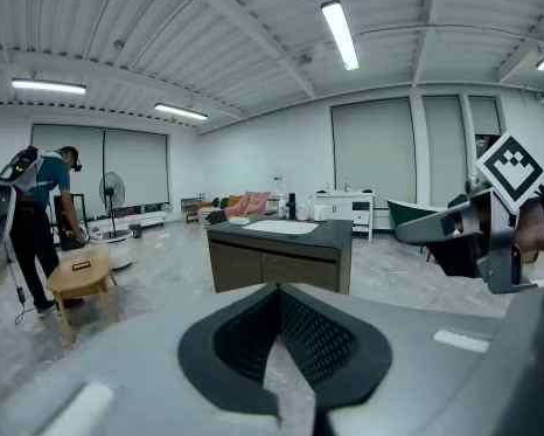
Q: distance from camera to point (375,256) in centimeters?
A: It's 216 cm away.
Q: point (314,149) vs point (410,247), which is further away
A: Point (314,149) is deeper.
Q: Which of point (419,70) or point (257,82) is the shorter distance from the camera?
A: Point (419,70) is the nearer one.
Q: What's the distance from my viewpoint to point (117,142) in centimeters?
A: I'd estimate 320 cm.
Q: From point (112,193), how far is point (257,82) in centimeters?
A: Approximately 368 cm.
